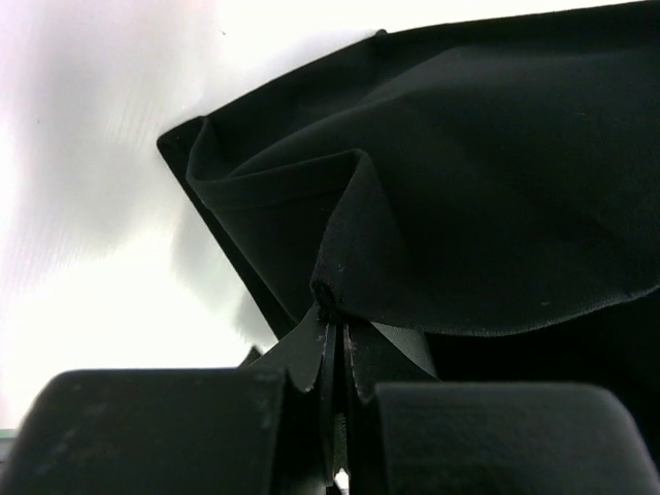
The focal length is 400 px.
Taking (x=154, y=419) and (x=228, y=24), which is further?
(x=228, y=24)

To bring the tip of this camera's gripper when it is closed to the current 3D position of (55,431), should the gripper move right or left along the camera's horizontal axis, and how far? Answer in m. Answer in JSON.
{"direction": "left", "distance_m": 0.023}

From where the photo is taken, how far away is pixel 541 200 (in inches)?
5.96

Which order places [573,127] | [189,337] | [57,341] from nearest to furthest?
[573,127] < [57,341] < [189,337]

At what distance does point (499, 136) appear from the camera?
166 mm

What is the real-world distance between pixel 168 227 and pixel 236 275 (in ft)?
0.217

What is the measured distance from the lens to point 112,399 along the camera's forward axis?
33mm

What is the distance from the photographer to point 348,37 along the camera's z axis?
0.321m

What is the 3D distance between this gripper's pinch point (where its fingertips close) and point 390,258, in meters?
0.025

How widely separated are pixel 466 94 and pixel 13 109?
24.6 centimetres

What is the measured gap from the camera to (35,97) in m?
0.230

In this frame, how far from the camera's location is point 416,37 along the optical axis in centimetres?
29.4

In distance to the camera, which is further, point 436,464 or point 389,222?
point 389,222

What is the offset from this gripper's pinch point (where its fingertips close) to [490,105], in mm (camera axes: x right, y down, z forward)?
(66, -80, 23)

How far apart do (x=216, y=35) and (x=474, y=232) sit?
22.5 centimetres

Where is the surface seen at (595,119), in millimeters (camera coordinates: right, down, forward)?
(101, -50, 155)

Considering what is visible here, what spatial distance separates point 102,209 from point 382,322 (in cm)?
22.3

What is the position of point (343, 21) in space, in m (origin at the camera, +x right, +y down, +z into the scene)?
(0.007, -0.180, 0.316)

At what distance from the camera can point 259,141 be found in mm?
282

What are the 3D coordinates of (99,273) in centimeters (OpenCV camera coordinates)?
(-16.0, 1.7, 27.2)

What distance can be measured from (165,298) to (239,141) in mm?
129

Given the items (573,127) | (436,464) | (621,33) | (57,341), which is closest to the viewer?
(436,464)

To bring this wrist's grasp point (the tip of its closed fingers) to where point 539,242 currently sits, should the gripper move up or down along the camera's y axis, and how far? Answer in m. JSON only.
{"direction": "up", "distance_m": 0.021}

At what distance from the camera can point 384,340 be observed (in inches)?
3.91

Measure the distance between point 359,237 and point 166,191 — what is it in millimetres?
189

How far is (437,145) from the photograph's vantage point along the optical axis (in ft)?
0.568

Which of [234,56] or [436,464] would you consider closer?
[436,464]
